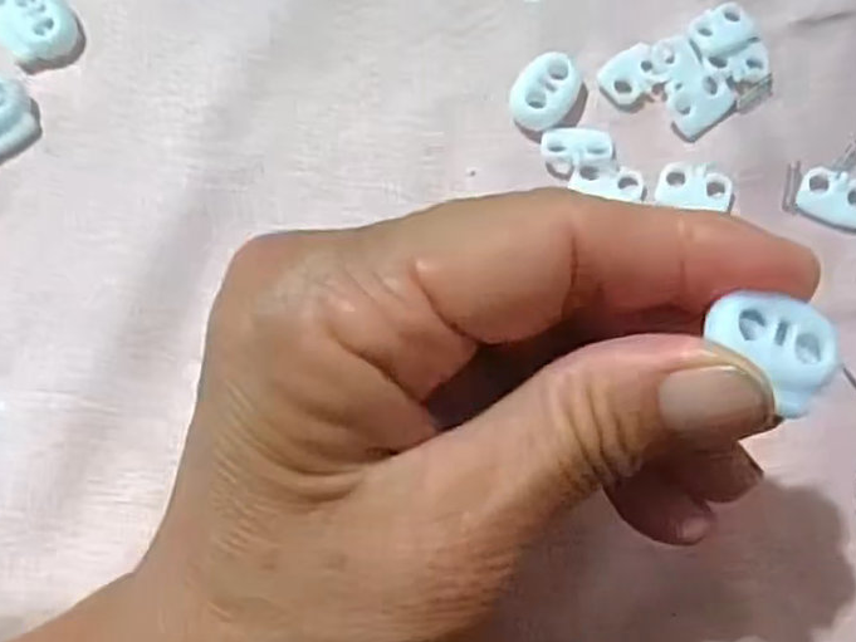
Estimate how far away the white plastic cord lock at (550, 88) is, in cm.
21.4
